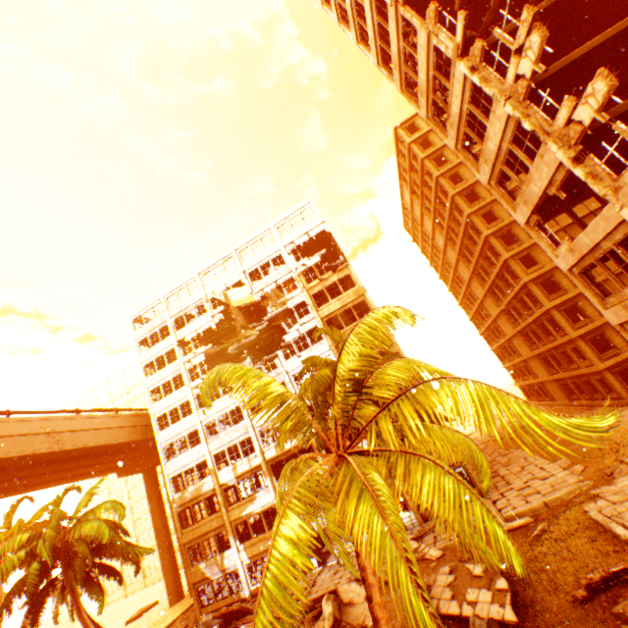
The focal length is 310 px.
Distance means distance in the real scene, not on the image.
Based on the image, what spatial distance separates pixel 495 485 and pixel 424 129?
124 feet

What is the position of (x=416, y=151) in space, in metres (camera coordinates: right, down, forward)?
(12.12, -19.20, 37.12)

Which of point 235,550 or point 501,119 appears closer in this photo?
point 501,119

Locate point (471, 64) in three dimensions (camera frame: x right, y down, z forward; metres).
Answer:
(6.72, -10.65, 13.39)

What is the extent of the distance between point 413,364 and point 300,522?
343cm

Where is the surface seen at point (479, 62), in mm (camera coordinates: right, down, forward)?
(6829, -10395, 12969)

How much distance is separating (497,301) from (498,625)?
115ft

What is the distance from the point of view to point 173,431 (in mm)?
31047

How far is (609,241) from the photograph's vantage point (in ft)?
38.4

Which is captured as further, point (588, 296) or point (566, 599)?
point (588, 296)

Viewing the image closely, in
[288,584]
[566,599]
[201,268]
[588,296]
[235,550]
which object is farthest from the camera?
[201,268]

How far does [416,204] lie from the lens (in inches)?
1868

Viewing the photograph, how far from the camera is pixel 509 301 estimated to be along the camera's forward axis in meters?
35.6

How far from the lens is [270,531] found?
1019 inches

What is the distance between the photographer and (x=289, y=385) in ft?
92.9

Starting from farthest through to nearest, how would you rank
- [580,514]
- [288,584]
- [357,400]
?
[580,514], [357,400], [288,584]

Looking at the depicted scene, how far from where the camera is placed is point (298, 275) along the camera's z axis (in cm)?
3134

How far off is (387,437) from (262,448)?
2585 centimetres

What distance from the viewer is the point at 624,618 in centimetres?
705

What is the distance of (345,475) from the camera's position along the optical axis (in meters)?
4.41

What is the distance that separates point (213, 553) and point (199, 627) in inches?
378

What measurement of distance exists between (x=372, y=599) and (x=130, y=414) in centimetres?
3578

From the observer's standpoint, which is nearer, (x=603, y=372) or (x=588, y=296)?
(x=588, y=296)
